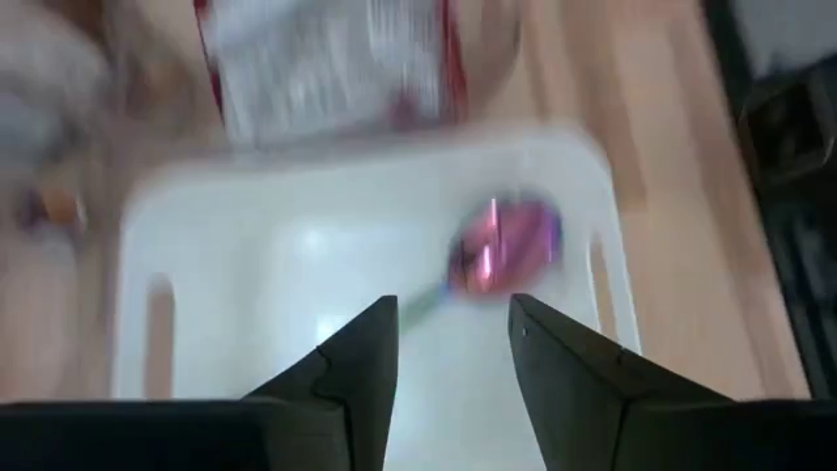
### What distance is the shiny pink spoon located at (504, 246) from the camera at?
Around 213 millimetres

### My fingers vs the shiny pink spoon located at (504, 246): how far apart, left to right?
Right 31 millimetres

